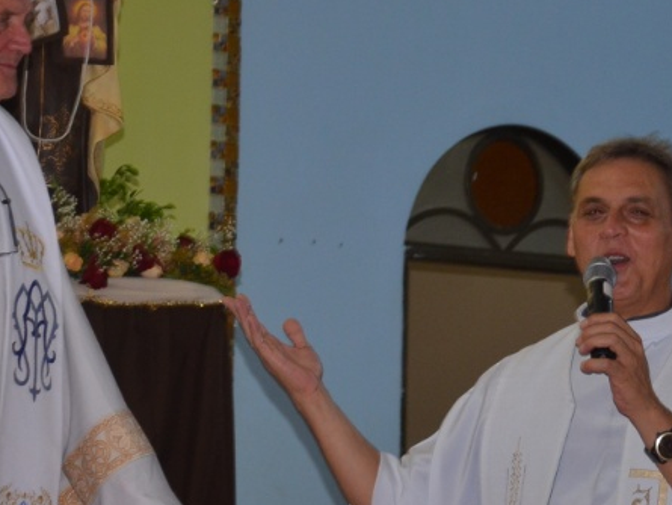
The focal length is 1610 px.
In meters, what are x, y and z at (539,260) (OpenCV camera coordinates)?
(1.16, 0.05, 9.11)

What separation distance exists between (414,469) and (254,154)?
4.22 m

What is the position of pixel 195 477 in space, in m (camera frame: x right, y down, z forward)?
(-0.62, 1.00, 7.17)

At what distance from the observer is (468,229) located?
8.91 m

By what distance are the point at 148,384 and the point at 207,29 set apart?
199cm

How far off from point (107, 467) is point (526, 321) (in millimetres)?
5446

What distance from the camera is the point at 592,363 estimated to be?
3305mm

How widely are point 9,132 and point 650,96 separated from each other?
19.0ft

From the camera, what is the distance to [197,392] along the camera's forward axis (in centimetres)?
728

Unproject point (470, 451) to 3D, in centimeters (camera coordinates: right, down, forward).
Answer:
(35, 52, 417)

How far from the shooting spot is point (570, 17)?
9.05 meters

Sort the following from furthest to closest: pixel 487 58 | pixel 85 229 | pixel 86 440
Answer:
pixel 487 58 → pixel 85 229 → pixel 86 440

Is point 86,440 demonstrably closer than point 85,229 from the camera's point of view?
Yes

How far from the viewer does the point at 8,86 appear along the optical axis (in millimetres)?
3973

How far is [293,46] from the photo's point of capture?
8.32 m

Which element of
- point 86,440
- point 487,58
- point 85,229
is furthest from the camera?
point 487,58

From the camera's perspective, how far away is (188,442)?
722 cm

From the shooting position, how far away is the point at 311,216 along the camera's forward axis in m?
8.28

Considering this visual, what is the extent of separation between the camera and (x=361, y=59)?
8497 mm

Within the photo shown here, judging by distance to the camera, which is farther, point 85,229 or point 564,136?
point 564,136

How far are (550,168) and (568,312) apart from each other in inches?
33.4

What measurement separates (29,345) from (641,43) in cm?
605

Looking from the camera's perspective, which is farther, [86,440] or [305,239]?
[305,239]
